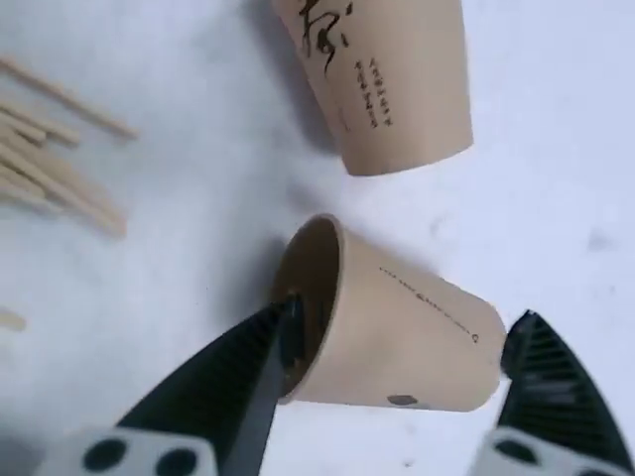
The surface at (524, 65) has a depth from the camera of 23.0 centimetres.
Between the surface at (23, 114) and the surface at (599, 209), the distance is 28.7 centimetres.
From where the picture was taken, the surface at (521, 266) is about 24.6 centimetres away.
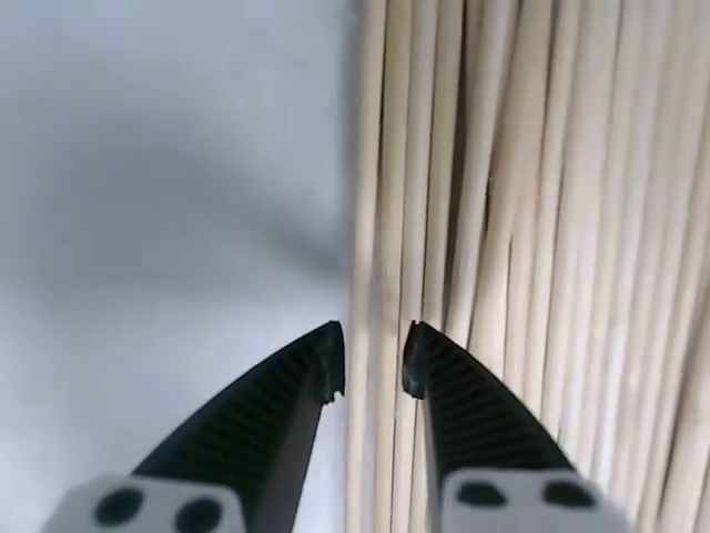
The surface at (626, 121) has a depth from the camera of 12.5 centimetres.
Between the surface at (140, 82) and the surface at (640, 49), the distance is 12.0 centimetres.
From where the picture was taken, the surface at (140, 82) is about 12.2 centimetres away.
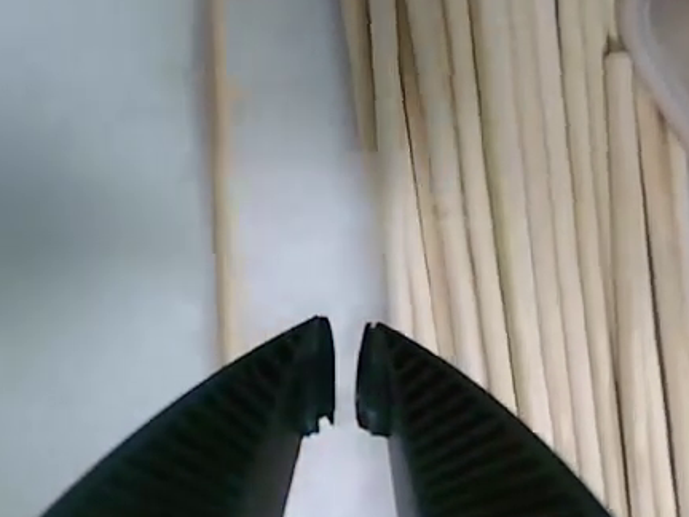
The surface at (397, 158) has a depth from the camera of 16.4 centimetres.
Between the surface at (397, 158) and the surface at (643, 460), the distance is 9.6 centimetres.
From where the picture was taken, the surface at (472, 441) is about 10.1 centimetres away.
